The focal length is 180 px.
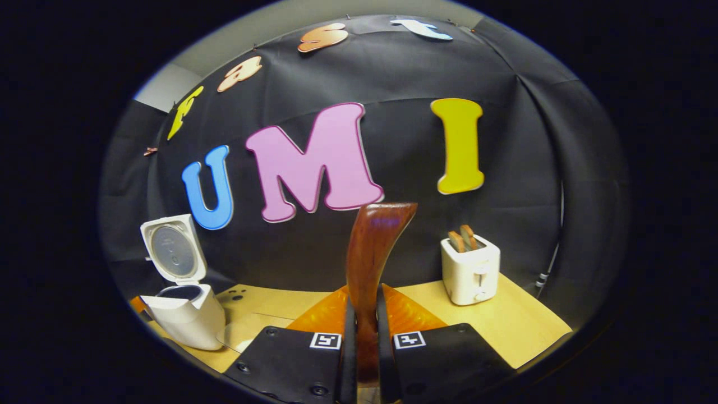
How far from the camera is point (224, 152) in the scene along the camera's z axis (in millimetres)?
446

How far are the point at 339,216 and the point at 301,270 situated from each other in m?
0.28

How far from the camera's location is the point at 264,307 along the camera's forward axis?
1.590 feet

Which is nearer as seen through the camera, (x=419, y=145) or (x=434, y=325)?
(x=434, y=325)

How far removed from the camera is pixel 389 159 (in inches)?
17.24

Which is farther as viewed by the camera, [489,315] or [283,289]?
[283,289]

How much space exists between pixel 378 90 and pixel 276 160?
0.36 m

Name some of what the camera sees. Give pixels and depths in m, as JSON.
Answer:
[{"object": "wooden spoon", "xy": [371, 252], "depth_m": 0.085}, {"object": "toaster", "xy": [470, 269], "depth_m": 0.332}]

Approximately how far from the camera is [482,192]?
0.45m

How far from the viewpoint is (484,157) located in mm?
411

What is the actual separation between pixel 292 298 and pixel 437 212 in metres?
0.61

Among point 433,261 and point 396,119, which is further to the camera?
point 433,261

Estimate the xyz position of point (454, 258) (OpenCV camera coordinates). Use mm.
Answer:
(224, 143, 372)

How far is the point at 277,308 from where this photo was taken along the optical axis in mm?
487

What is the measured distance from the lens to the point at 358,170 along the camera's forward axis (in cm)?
44.4

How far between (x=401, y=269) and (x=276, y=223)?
1.392 ft

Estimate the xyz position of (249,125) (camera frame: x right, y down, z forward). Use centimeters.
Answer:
(-36.1, -29.4, 43.8)

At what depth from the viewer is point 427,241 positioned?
1.650 feet
